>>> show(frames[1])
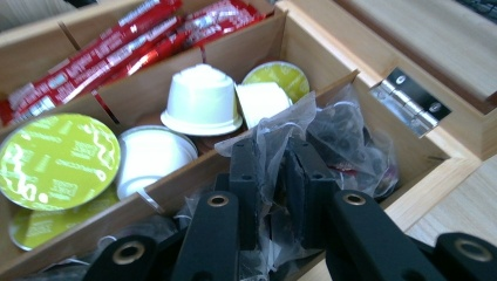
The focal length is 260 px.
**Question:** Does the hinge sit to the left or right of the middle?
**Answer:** right

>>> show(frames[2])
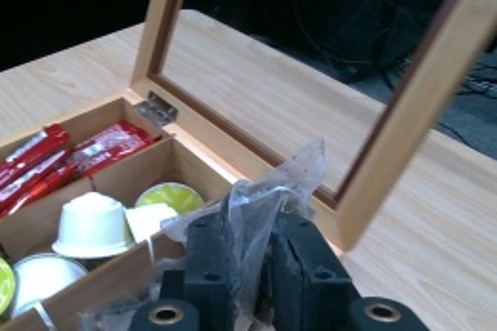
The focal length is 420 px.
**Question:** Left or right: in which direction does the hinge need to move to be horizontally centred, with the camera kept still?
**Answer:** right

